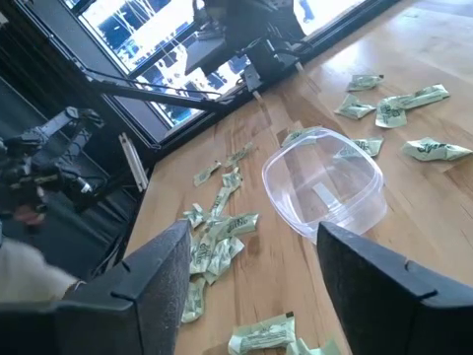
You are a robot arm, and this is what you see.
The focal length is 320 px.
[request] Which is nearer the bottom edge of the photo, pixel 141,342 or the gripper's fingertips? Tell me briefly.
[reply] Pixel 141,342 is closer to the bottom edge than the gripper's fingertips.
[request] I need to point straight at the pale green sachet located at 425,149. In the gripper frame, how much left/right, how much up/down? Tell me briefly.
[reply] It's 18.1 cm right and 2.6 cm down.
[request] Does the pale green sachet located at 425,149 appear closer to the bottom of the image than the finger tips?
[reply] No.
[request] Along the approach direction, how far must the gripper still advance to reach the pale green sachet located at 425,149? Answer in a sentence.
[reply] Along the tool axis, the pale green sachet located at 425,149 sits beyond the tool tip by 20.3 cm.
